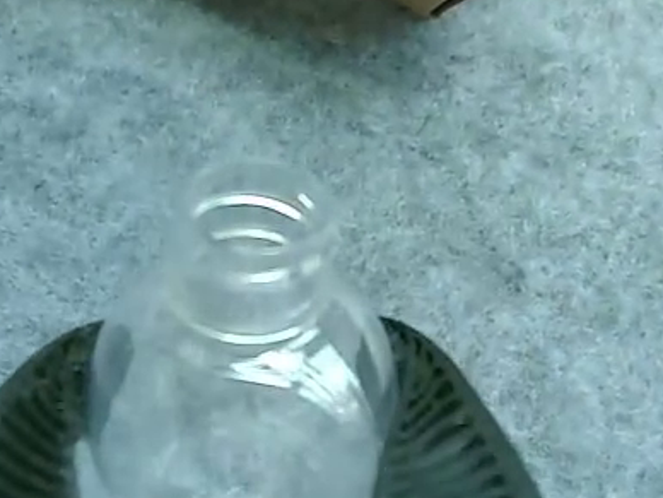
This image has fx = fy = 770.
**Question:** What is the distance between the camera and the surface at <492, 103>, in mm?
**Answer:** around 213 millimetres

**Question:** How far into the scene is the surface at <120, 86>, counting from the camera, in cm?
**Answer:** around 18.9 centimetres

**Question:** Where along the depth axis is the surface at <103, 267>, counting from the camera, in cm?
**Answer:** around 18.8 centimetres

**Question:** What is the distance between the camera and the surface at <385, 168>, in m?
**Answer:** around 0.205 metres

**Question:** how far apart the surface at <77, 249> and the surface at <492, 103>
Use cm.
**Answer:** around 11.7 centimetres

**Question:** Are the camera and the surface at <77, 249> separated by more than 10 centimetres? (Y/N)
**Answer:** Y

